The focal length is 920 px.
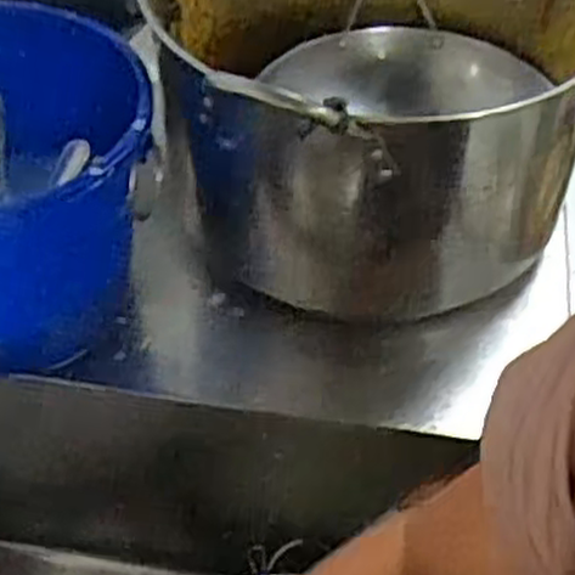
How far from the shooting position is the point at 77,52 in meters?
0.643

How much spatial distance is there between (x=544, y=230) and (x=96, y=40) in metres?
0.393

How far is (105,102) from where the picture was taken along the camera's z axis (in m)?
0.657

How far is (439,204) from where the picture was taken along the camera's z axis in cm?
76.9

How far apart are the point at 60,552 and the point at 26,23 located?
17.25 inches

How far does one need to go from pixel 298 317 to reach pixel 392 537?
25.8 centimetres

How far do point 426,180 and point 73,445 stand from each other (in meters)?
0.349

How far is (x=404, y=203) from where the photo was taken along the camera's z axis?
76.3 centimetres

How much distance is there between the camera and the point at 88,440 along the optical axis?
0.706 metres

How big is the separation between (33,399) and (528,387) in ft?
1.401

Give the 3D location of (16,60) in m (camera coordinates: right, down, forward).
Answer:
(-0.187, -0.156, 0.659)

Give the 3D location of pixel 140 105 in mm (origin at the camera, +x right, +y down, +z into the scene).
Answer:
(-100, -124, 644)

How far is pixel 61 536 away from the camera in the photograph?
796mm

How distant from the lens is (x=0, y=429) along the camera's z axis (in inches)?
27.59

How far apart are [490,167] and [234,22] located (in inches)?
9.45

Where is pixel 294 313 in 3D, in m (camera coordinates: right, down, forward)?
(0.006, 0.019, 0.670)

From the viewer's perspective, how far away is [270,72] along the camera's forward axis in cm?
77.0

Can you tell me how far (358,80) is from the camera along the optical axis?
2.553ft
